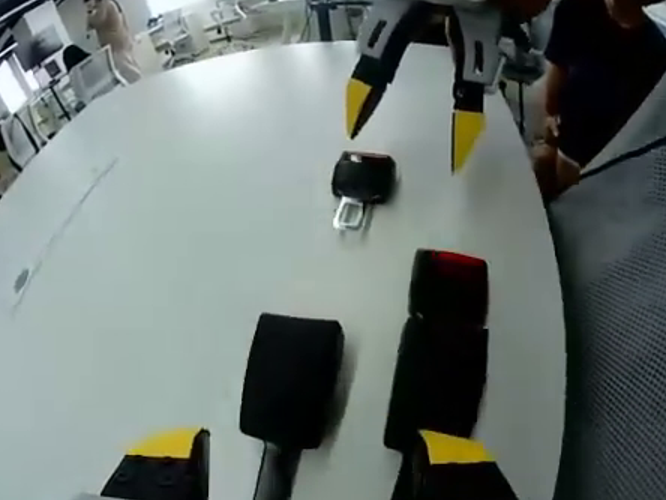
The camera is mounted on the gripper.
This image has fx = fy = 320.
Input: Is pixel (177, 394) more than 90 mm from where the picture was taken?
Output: Yes
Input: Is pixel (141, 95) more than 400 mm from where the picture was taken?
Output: Yes
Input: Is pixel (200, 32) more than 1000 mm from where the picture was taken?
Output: Yes
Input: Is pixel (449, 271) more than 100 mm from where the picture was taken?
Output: Yes
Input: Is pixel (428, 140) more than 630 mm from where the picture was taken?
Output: No
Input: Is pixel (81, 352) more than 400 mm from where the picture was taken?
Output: No
